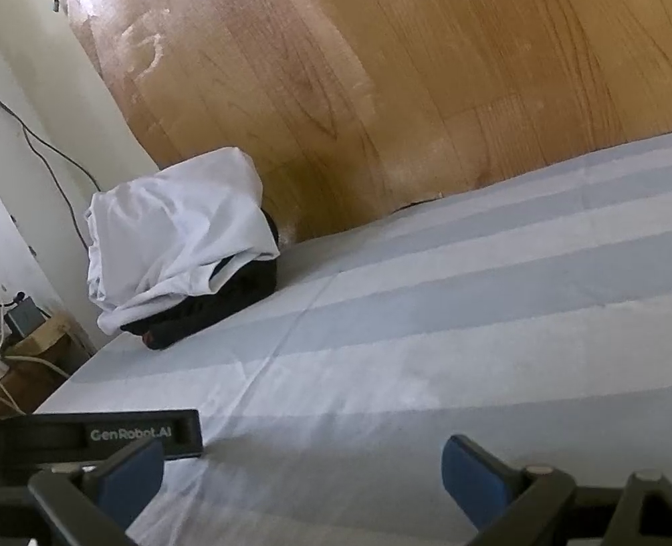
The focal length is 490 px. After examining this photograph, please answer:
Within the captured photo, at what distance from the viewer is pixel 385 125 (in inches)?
21.00

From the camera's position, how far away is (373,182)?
22.57 inches

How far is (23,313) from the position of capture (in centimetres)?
70.5

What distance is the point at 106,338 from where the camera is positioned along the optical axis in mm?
766

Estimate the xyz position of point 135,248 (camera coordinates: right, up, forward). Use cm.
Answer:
(-21.7, 3.0, 50.9)

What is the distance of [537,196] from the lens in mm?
373

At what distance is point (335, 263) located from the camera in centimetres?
46.9

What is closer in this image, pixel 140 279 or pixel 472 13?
pixel 472 13

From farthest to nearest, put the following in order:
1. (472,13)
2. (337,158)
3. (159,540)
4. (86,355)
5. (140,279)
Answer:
1. (86,355)
2. (337,158)
3. (140,279)
4. (472,13)
5. (159,540)

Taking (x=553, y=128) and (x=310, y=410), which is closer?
(x=310, y=410)

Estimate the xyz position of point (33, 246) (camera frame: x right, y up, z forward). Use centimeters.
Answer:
(-49.2, 5.5, 70.7)

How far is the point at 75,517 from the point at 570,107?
19.60 inches

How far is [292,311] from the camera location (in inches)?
15.66

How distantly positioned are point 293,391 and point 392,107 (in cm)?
35.7

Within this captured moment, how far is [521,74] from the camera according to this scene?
1.434 feet

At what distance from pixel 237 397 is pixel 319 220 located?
0.364m

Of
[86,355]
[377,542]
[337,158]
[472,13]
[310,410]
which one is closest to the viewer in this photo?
[377,542]

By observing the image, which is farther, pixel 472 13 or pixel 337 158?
pixel 337 158

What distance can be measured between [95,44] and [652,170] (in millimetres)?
709

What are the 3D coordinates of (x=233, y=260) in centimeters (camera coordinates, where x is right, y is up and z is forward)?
(-10.0, 1.3, 47.8)

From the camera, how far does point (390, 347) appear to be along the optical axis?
263mm

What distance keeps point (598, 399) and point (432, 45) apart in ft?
1.362

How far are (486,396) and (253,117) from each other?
0.502 meters
